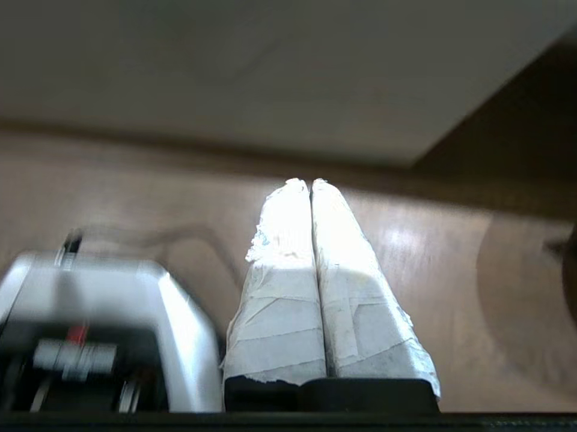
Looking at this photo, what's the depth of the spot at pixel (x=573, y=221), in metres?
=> 0.900 metres
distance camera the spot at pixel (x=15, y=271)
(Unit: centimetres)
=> 63.0 centimetres
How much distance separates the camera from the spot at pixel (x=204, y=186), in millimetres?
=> 902 millimetres
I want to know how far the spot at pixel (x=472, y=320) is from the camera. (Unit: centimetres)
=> 85.5 centimetres
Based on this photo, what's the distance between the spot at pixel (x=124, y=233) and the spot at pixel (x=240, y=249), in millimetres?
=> 272 millimetres
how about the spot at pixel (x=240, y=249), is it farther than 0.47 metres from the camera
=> yes
